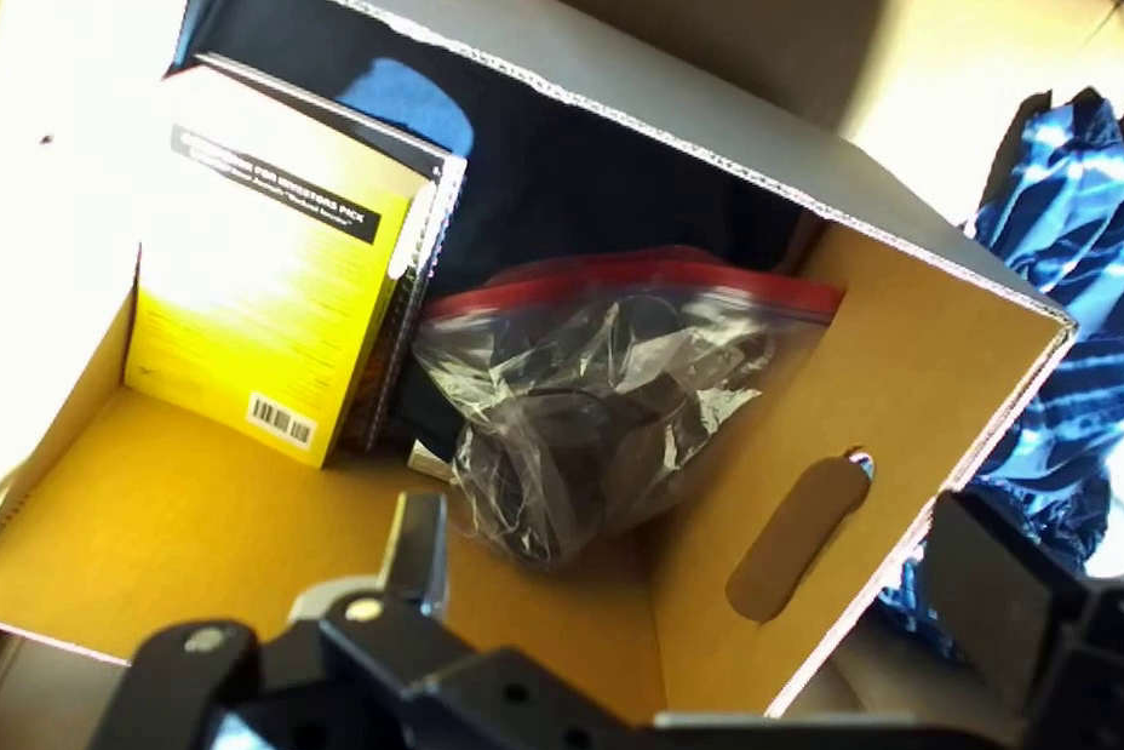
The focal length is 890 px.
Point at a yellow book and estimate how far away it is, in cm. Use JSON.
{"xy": [280, 252], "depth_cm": 50.0}
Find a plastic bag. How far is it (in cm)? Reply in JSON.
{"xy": [597, 355], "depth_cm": 54.4}
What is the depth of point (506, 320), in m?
0.536
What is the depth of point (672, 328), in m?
0.535
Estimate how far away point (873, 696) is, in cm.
73.0
